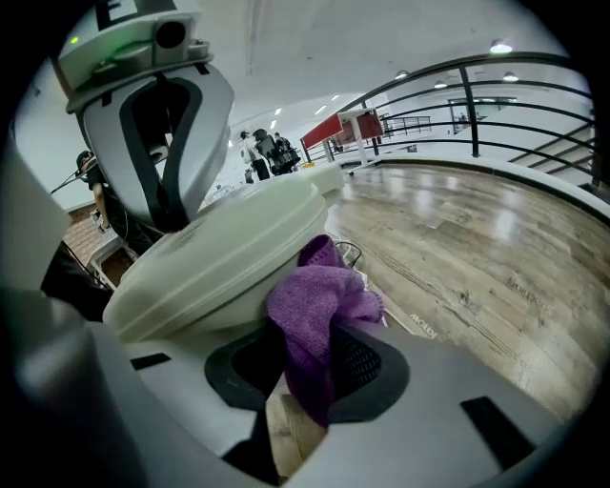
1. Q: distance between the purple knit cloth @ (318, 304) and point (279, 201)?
65 mm
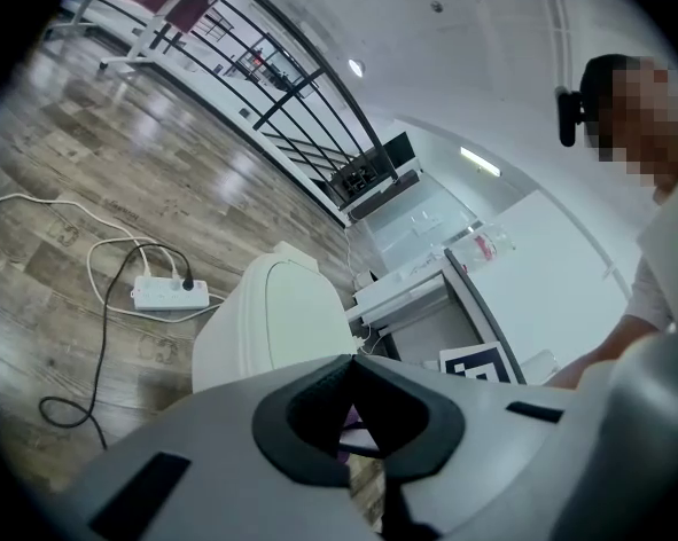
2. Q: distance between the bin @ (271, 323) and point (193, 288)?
438 mm
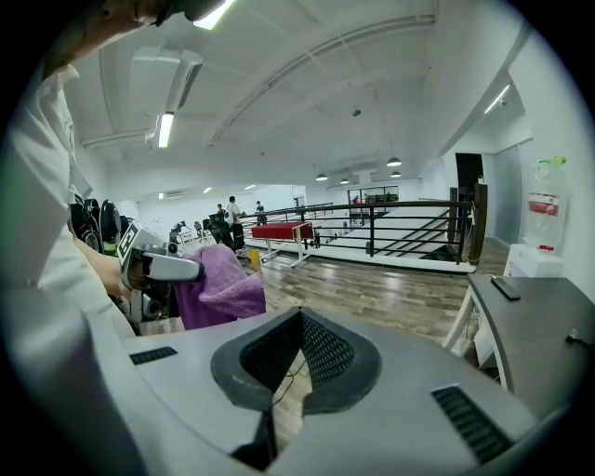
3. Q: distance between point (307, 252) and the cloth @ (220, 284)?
2810 mm
